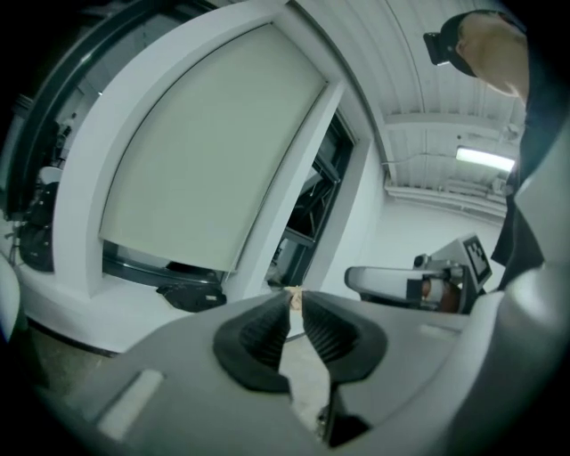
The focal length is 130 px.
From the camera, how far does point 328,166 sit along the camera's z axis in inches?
48.38

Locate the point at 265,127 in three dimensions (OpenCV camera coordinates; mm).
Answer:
(-145, -582, 672)

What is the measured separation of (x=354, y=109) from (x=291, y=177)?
1.241m

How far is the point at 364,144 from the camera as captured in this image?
137.0cm

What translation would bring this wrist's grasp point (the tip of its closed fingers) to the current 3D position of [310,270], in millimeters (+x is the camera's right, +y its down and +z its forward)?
(198, 399, 1241)

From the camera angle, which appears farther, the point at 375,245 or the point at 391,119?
the point at 375,245

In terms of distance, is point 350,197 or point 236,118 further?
point 350,197

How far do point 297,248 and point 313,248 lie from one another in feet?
0.701

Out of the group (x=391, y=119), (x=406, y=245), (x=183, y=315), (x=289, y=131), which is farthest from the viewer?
(x=406, y=245)

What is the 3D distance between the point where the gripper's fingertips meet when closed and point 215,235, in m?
0.664

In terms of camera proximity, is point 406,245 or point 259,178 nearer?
point 259,178

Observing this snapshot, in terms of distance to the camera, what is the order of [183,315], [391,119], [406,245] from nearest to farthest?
[183,315], [391,119], [406,245]

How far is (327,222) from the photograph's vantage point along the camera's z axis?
1397 mm

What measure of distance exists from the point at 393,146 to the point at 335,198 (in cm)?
125.7

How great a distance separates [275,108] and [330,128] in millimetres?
996

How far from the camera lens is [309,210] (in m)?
1.516

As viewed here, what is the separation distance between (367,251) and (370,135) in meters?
1.688

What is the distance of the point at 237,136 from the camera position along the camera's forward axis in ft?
1.930

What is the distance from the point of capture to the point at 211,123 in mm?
486

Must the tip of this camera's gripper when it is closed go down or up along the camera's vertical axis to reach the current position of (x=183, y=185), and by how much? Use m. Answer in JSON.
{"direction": "up", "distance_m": 0.238}

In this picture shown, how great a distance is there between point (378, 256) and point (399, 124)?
2059mm

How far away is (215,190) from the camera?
0.594m

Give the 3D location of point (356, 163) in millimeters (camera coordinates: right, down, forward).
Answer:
(761, -736, 1371)

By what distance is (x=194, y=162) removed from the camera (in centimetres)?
49.5

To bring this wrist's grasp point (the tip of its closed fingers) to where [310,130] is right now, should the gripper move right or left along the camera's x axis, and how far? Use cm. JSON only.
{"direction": "right", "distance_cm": 12.2}

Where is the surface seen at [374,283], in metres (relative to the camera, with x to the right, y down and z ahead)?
(0.078, 0.053, 0.108)

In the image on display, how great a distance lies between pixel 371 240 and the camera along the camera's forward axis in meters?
2.040
